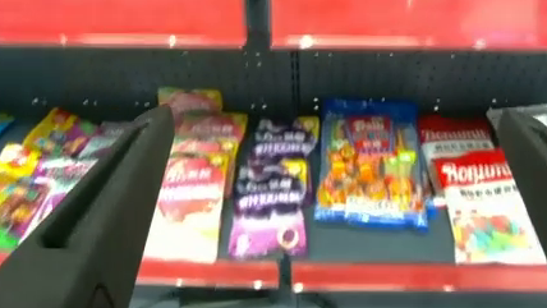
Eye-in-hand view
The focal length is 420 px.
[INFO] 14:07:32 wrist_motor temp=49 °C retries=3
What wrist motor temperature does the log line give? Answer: 49 °C
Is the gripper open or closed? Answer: Open
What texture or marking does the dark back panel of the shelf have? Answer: It is covered with rows of small holes.
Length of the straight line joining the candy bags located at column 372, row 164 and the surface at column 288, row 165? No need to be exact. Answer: roughly 5 inches
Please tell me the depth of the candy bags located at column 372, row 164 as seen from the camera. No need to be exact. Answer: roughly 24 inches
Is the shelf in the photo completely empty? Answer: No, there are several colourful bags on it.
